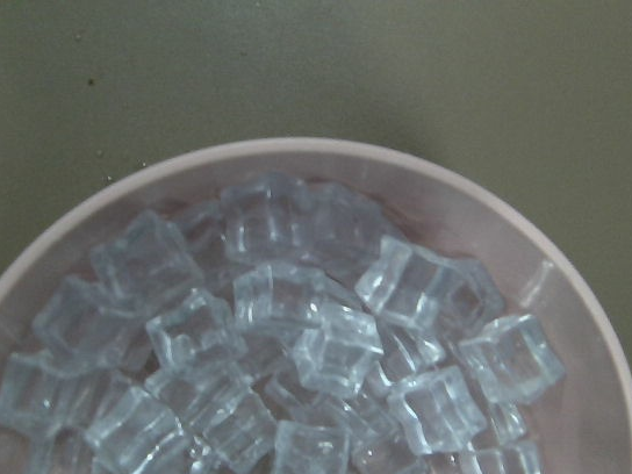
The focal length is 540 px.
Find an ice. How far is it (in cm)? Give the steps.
Pixel: (311, 453)
Opposite edges: (275, 455), (346, 465)
Size in the image = sqrt((346 - 275)^2 + (465 - 455)^2) = 72 px
True size: about 2.6 cm
Depth = focal length * true size / size in the image = 540 * 2.6 / 72 = 19.5 cm
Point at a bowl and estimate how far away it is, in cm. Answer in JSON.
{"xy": [586, 421], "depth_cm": 17.6}
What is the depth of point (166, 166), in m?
0.134
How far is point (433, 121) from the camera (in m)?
0.235
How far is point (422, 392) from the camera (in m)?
0.189
